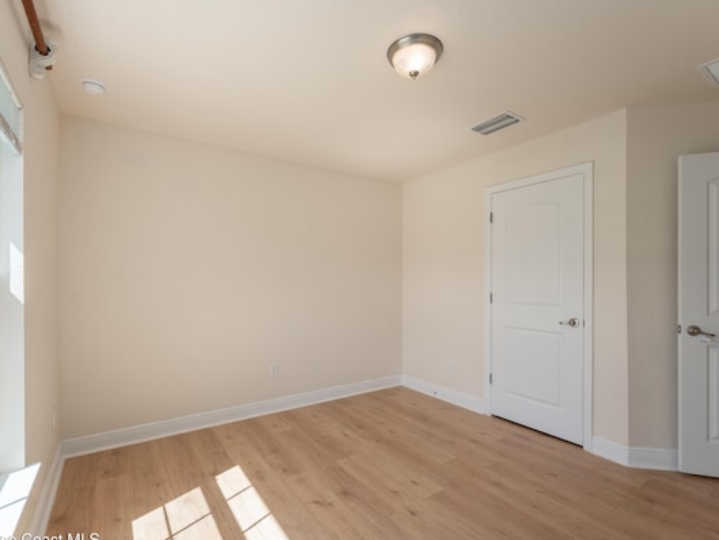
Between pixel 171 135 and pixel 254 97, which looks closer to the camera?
pixel 254 97

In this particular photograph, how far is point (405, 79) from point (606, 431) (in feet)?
9.18

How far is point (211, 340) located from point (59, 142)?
1.84 metres

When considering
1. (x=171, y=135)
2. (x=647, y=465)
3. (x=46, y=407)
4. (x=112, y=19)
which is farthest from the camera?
(x=171, y=135)

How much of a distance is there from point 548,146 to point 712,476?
2538 mm

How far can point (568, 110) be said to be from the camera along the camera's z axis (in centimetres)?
255

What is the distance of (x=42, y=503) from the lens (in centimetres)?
173

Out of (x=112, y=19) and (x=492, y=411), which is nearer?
(x=112, y=19)

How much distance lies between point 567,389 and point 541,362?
27cm

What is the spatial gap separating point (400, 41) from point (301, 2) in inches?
20.2

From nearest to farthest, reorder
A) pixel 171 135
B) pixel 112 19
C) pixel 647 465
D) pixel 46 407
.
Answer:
pixel 112 19 < pixel 46 407 < pixel 647 465 < pixel 171 135

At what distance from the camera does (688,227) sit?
2.36 metres

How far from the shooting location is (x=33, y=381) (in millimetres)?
1650

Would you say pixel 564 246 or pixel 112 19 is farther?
pixel 564 246

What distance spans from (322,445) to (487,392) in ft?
5.40

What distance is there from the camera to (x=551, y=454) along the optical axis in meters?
2.61

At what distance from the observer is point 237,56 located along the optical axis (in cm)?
190

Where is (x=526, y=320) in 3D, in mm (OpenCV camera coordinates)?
(1461, 444, 3127)

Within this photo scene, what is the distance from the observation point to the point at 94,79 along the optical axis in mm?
2091

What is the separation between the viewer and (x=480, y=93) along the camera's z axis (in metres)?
2.29

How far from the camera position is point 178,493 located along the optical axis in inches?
81.5

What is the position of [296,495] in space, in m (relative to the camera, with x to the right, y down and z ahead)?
(-0.37, 1.34, 2.07)

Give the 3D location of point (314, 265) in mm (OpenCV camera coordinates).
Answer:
(-481, -39, 3729)
